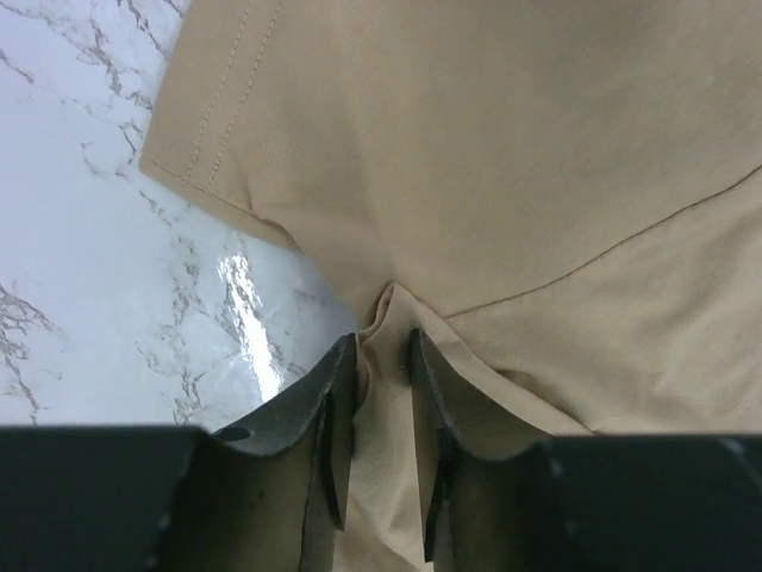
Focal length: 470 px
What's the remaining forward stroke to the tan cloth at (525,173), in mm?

39 mm

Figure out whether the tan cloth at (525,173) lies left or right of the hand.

right

